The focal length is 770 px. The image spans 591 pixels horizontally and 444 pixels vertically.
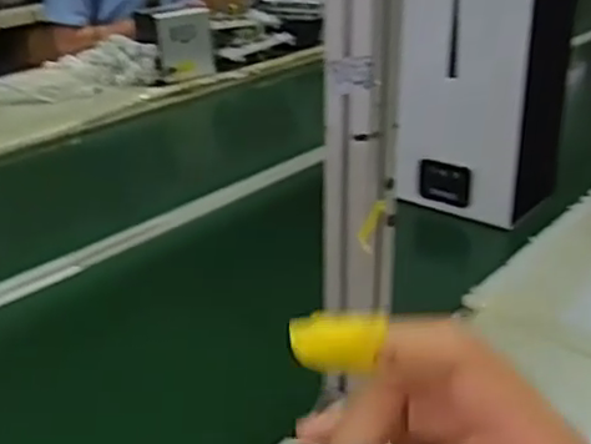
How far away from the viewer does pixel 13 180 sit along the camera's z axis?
4.649 feet

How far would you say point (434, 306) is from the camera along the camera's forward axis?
109.1cm

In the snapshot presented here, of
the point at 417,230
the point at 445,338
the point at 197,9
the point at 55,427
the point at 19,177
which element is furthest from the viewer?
the point at 197,9

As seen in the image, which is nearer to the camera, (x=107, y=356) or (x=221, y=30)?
(x=107, y=356)

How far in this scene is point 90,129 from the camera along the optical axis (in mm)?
1459

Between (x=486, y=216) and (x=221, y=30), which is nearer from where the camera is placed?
(x=486, y=216)

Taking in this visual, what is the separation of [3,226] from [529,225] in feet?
3.099

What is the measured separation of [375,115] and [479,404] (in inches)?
15.07

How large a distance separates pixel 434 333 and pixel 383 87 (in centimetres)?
37.6

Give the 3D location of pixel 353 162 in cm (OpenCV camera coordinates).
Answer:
(4.4, -4.5, 58.4)

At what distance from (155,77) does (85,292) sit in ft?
2.528

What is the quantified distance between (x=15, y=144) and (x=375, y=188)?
3.215 feet

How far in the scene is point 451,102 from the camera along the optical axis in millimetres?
1010

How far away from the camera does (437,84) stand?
3.344ft

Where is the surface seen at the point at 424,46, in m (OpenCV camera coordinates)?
(0.169, -0.229, 1.013)

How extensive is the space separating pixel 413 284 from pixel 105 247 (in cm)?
43.3

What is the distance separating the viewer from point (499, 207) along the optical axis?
1.028 m

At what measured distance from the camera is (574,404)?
28.06 inches

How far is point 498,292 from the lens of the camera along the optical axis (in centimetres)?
83.6

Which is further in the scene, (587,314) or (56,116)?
(56,116)

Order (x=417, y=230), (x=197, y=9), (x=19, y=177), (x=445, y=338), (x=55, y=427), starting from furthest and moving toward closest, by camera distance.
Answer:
1. (x=197, y=9)
2. (x=19, y=177)
3. (x=417, y=230)
4. (x=55, y=427)
5. (x=445, y=338)

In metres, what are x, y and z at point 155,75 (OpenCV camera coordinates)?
(-0.291, -0.305, 1.633)

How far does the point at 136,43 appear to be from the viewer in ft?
5.410
